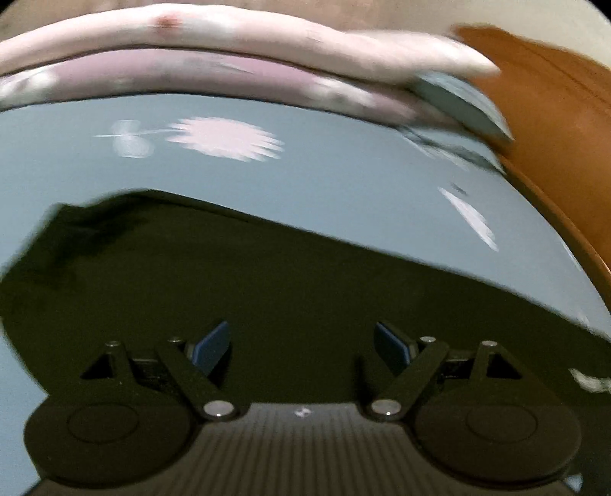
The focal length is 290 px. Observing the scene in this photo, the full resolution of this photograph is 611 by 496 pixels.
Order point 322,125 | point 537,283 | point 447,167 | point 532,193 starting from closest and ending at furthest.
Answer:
point 537,283, point 322,125, point 447,167, point 532,193

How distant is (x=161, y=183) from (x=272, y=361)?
0.204 m

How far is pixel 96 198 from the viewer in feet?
0.690

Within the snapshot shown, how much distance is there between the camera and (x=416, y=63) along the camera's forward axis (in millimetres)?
532

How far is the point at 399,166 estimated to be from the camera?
0.465m

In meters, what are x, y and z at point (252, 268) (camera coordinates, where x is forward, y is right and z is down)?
(0.202, -0.036, 0.009)

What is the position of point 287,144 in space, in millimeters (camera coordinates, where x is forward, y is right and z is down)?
(391, -21, -163)

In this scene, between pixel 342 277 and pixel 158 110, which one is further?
pixel 158 110

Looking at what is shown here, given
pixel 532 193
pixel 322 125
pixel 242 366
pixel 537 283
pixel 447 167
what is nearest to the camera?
pixel 242 366

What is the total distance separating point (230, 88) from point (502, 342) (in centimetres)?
62.5

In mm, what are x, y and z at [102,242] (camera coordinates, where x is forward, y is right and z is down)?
(172, -148, -11)

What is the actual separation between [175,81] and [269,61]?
0.207 m

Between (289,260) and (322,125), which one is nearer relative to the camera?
(289,260)

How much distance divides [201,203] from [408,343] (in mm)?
192

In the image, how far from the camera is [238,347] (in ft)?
0.519

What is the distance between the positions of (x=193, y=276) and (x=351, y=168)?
28.9cm

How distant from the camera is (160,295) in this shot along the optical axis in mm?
163

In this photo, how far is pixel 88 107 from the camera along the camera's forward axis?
0.353 metres

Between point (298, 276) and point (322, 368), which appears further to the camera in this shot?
point (298, 276)

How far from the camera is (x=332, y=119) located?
564 mm

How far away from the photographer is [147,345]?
0.453ft

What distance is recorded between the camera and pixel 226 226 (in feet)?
0.725

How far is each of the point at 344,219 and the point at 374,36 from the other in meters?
0.665
